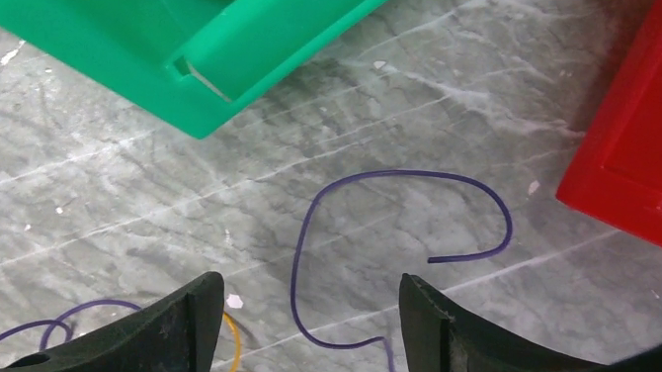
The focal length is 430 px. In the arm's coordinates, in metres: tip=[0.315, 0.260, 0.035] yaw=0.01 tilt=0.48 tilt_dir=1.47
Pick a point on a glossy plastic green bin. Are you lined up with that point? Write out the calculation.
Glossy plastic green bin: at (189, 51)
Spot straight below the gripper: (309, 248)
Error right in the image ≈ -0.028 m
Error up in the image ≈ 0.074 m
Image right, in the arm's axes = (cos(yaw), sin(yaw)) = (cos(0.01), sin(0.01)) = (1.000, 0.010)
Image up, in the arm's axes = (-sin(yaw), cos(yaw)) = (-0.010, 1.000)
Move = error right · image right + error up · image up = -0.028 · (1.000, 0.010) + 0.074 · (-0.010, 1.000) = (-0.029, 0.074) m
Target = tip + move = (0.315, 0.260) + (-0.029, 0.074) = (0.286, 0.334) m
Distance to move = √((-0.029)² + 0.074²) = 0.079 m
Lined up (within 0.02 m)? 0.079 ≥ 0.02, so no
